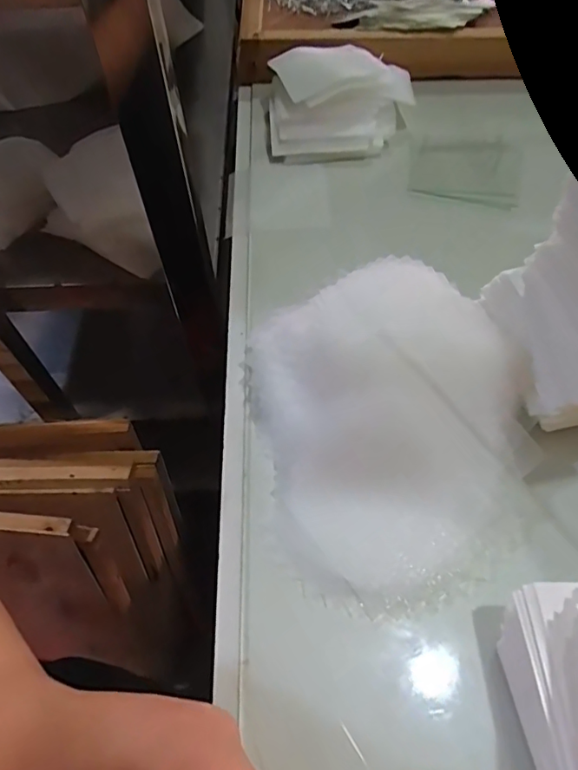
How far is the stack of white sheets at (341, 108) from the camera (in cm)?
47.5
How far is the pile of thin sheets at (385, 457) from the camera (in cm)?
29.1
